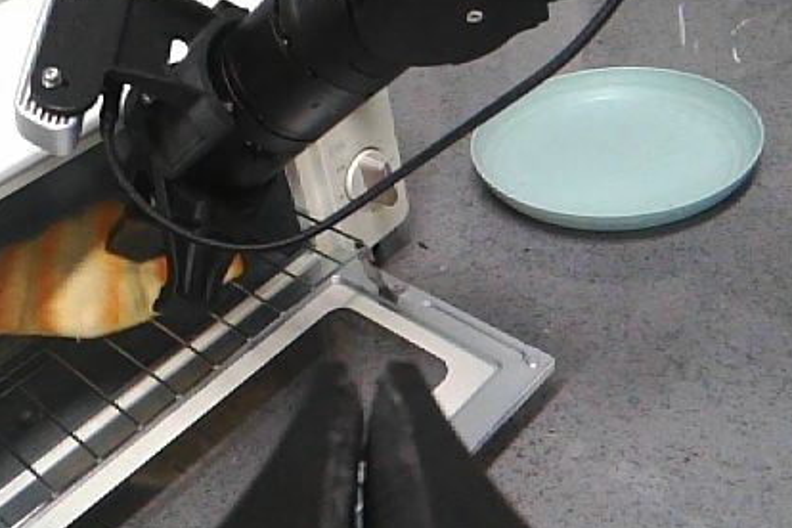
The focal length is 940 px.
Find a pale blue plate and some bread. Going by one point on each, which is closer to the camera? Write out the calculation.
Pale blue plate: pixel (613, 148), depth ~ 68.5 cm
Bread: pixel (54, 282), depth ~ 47.2 cm
Compare the depths: 47.2 < 68.5
Closer: bread
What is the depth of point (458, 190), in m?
0.68
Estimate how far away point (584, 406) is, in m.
0.50
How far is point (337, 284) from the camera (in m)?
0.56
